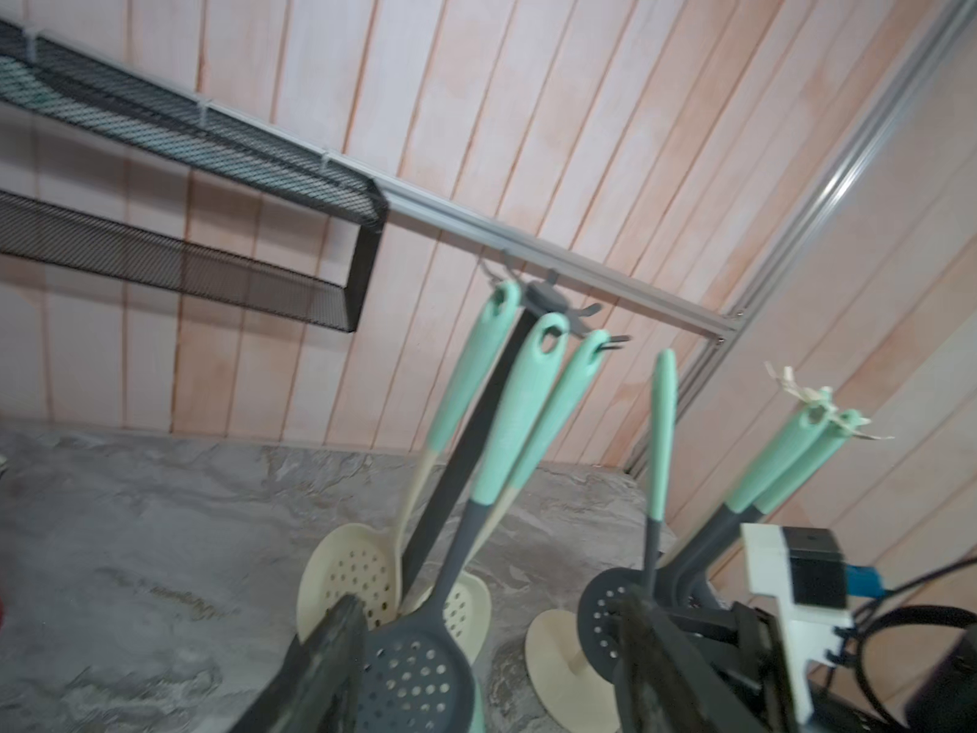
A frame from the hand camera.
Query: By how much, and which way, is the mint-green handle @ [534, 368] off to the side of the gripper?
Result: 0.020 meters to the right, approximately.
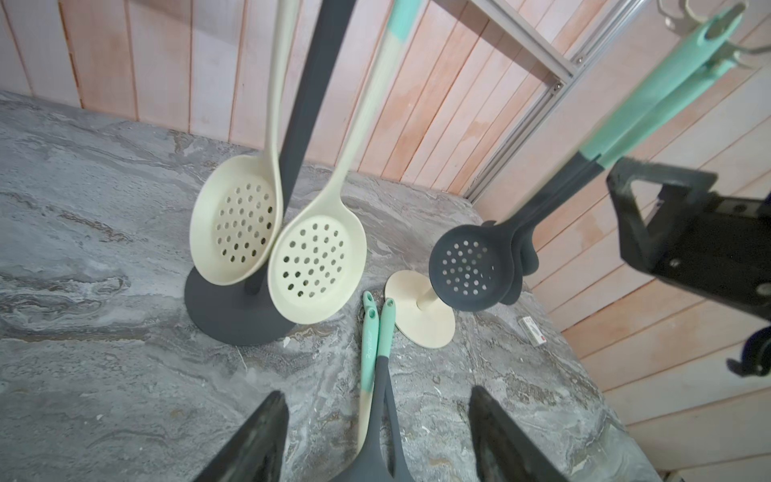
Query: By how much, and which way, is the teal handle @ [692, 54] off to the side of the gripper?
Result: 0.229 meters to the right, approximately.
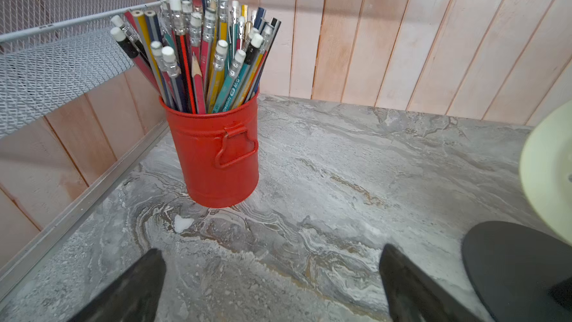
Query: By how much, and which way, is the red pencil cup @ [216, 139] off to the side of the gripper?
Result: 0.048 meters to the left, approximately.
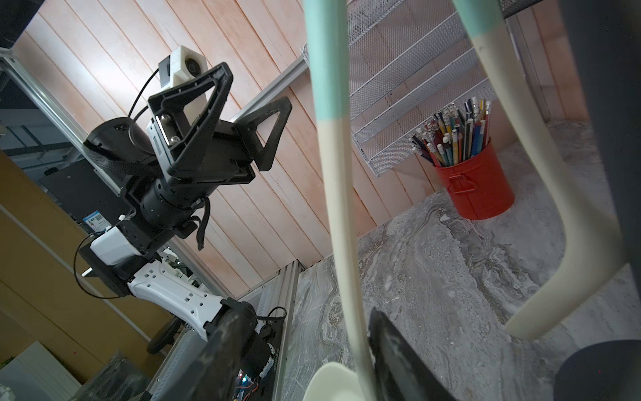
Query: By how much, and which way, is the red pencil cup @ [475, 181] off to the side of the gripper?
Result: 0.282 meters to the right, approximately.
